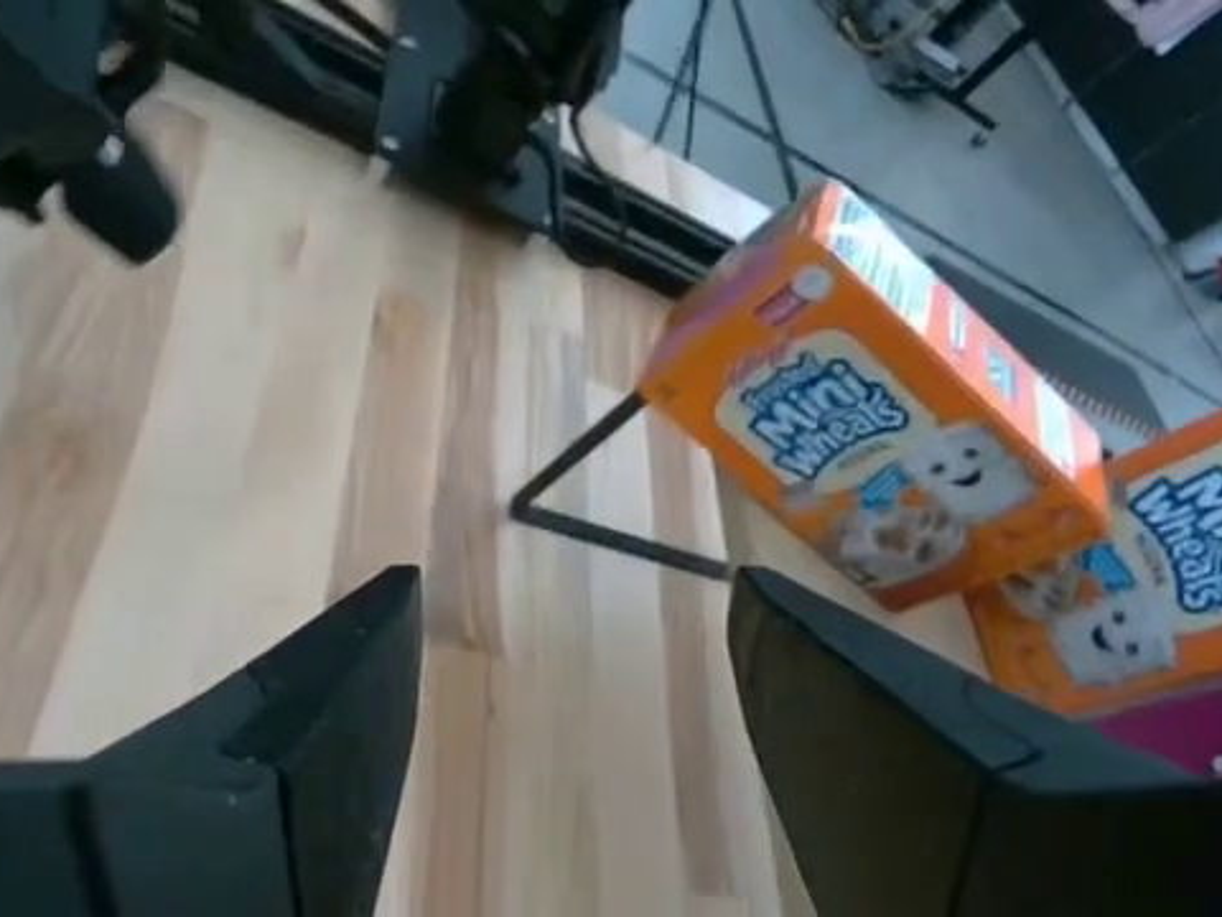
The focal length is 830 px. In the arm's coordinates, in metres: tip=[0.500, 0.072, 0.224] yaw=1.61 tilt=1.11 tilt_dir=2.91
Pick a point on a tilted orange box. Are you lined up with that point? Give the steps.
Tilted orange box: pixel (874, 406)
Going straight down, the gripper lands at: (195, 906)
Offset right in the picture ≈ 0.119 m
Offset up in the picture ≈ 0.105 m
Picture right, in the arm's axes = (cos(yaw), sin(yaw)) = (cos(1.61), sin(1.61)) = (-0.039, 0.999)
Picture up, in the arm's axes = (-sin(yaw), cos(yaw)) = (-0.999, -0.039)
Move = offset right * picture right + offset up * picture up = 0.119 * (-0.039, 0.999) + 0.105 * (-0.999, -0.039) = (-0.110, 0.115) m
Goal = tip + move = (0.500, 0.072) + (-0.110, 0.115) = (0.390, 0.187) m
Distance to move = sqrt((-0.110)^2 + 0.115^2) = 0.159 m
Lined up (within 0.02 m)? 0.159 >= 0.02, so no
